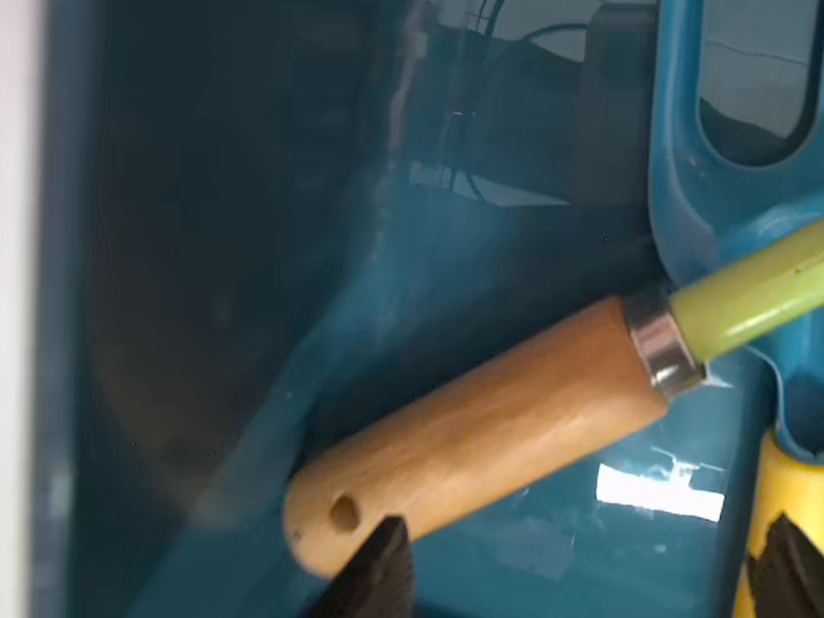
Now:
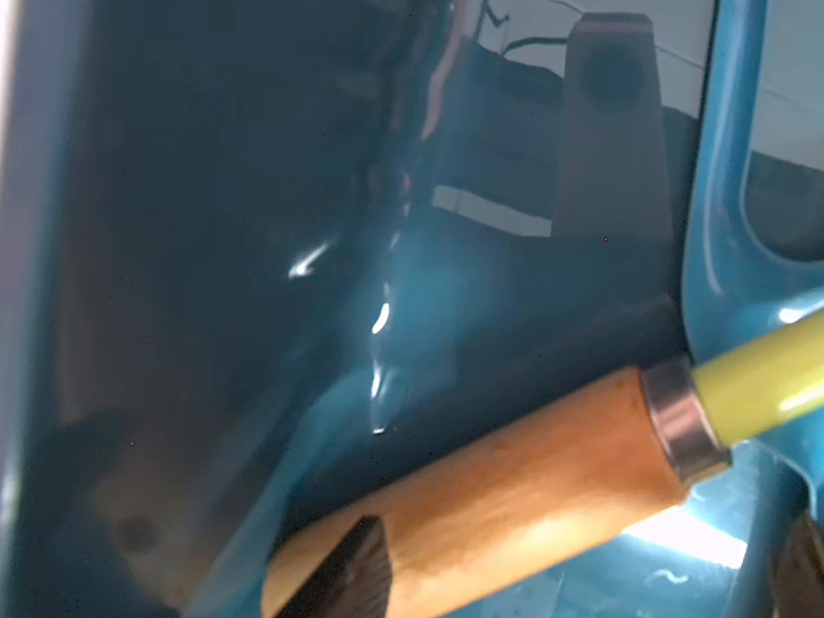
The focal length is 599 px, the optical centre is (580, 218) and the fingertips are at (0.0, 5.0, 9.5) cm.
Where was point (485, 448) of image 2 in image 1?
[483, 376]
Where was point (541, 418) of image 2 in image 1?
[531, 347]
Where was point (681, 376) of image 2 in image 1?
[658, 301]
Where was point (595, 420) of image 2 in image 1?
[581, 348]
